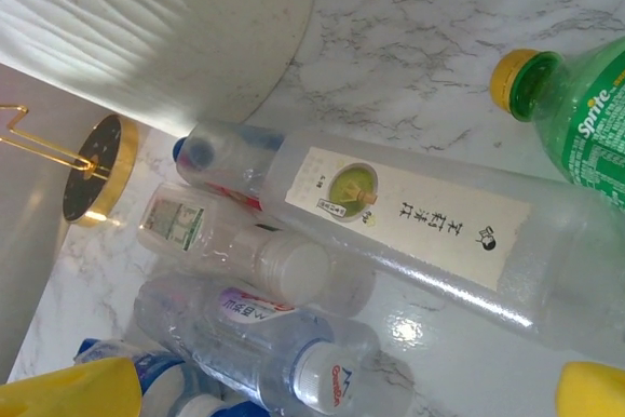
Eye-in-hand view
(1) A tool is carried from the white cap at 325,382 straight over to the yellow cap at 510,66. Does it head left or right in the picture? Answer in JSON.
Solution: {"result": "right"}
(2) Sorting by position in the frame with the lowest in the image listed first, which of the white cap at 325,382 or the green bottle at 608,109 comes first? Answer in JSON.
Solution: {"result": "the white cap"}
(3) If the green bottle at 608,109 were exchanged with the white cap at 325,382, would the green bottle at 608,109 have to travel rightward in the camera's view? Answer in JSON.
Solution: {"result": "no"}
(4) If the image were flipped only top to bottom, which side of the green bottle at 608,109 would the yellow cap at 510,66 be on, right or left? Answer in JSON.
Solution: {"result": "left"}
